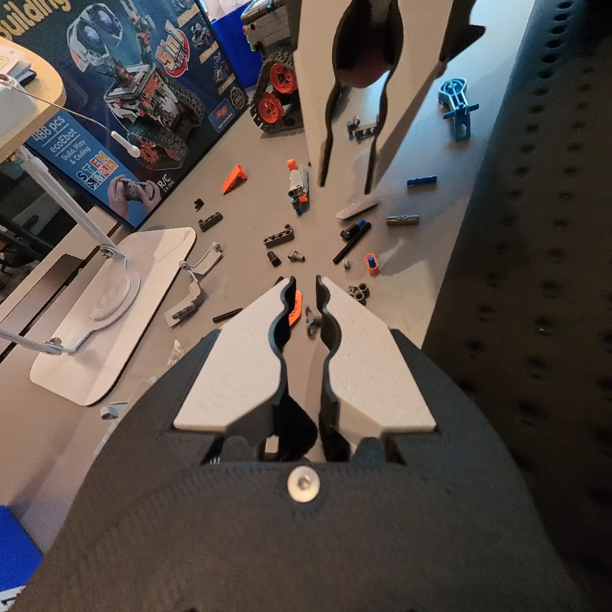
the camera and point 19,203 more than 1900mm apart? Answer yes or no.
no

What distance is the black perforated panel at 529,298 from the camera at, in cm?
13.2cm

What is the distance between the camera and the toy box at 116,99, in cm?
33.5cm

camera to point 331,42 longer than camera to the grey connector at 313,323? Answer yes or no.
no

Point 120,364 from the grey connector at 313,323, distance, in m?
0.204m

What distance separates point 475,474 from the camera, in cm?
5.4cm

